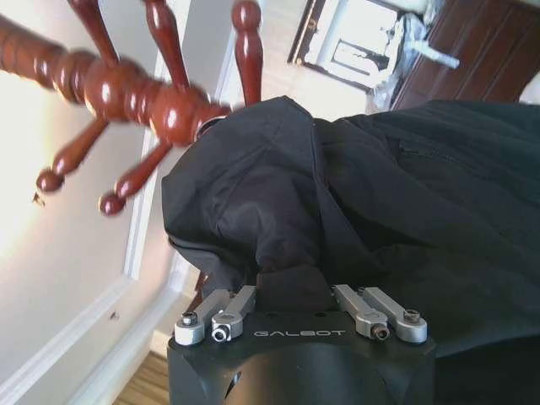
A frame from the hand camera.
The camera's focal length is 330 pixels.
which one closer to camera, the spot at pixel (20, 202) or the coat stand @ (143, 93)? the coat stand @ (143, 93)
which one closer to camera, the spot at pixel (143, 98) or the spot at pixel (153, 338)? the spot at pixel (143, 98)
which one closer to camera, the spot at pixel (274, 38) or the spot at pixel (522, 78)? the spot at pixel (522, 78)
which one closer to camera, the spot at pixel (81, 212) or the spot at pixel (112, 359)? the spot at pixel (81, 212)
